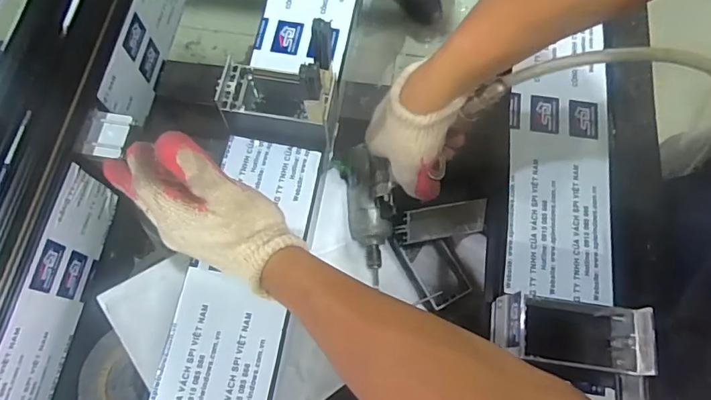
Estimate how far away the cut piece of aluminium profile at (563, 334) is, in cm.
40.9
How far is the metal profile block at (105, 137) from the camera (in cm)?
45.5
